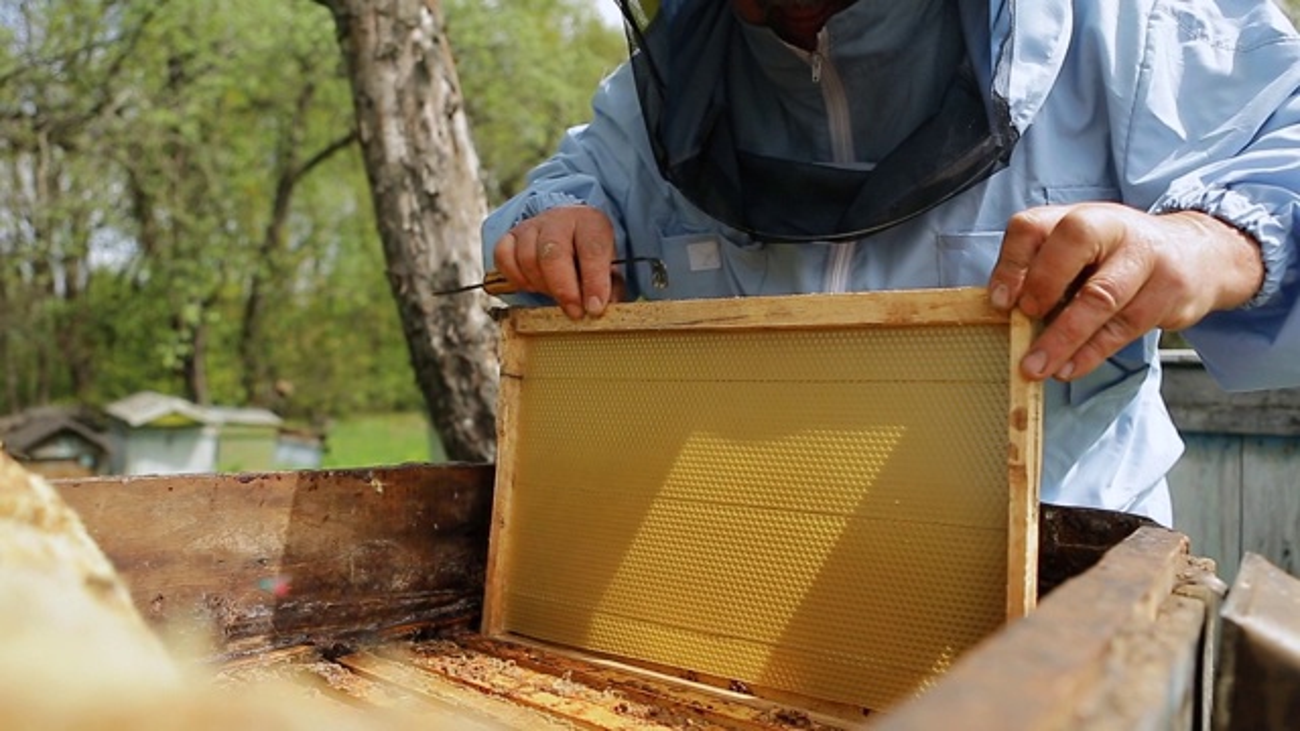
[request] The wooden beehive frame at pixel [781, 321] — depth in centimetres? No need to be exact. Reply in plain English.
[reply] 108 cm or so.
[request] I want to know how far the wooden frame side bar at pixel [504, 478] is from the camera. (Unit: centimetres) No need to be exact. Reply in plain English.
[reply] Its depth is about 124 cm.
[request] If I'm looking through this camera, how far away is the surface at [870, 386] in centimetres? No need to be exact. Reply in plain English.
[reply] Looks like 106 cm.
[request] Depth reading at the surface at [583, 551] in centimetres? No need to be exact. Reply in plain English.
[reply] It's roughly 120 cm from the lens.
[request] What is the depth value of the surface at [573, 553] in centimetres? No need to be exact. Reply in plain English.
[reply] 120 cm or so.
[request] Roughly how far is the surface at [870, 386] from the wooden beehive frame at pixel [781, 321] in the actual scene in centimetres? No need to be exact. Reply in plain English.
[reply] Around 8 cm.
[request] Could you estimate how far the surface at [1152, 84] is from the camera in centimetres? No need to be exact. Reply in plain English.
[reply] Looks like 114 cm.
